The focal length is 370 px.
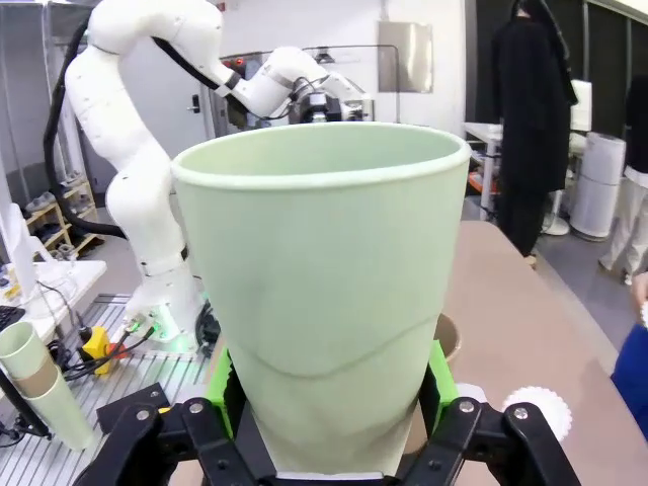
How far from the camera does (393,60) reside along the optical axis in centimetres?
347.3

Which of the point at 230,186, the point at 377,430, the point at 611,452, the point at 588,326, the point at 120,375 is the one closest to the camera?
the point at 230,186

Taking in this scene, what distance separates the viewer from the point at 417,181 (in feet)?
0.21

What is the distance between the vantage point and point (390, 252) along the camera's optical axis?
2.80 inches

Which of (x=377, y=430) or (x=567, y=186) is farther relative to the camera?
(x=567, y=186)

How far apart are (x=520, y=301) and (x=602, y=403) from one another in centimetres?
25.1

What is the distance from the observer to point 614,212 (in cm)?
256.2

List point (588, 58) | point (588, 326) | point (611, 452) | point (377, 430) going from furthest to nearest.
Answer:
1. point (588, 58)
2. point (588, 326)
3. point (611, 452)
4. point (377, 430)

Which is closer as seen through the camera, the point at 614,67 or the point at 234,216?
the point at 234,216

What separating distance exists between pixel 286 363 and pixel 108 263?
3062mm

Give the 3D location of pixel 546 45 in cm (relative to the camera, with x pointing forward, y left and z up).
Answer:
(151.1, -116.9, 111.6)

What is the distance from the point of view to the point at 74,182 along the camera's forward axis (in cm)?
265.1

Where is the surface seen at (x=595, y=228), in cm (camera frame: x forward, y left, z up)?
(244.1, -217.3, 19.5)

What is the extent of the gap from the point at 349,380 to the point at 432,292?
30mm

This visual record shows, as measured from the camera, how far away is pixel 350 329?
3.14 inches

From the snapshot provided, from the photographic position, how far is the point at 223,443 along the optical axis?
0.266ft

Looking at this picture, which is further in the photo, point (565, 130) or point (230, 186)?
point (565, 130)

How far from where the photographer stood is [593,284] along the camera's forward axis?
1978 millimetres

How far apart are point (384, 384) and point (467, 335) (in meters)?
0.48

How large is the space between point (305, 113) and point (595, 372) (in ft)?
2.19

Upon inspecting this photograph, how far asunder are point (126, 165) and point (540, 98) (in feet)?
6.41

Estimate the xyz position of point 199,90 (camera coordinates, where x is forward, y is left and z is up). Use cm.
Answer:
(353.8, 139.3, 174.2)

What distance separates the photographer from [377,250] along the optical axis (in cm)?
7.0
